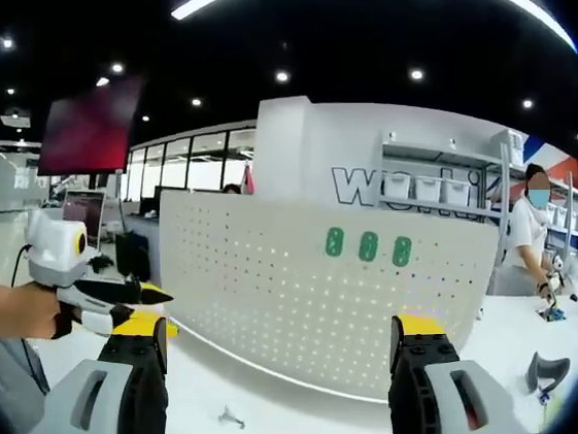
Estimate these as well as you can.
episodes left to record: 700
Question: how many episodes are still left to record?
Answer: 700 episodes

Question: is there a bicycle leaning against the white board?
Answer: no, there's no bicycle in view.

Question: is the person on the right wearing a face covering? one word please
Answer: yes

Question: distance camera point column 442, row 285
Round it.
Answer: 10 inches

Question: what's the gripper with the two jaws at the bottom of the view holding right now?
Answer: it isn't holding anything, its jaws are open and empty.

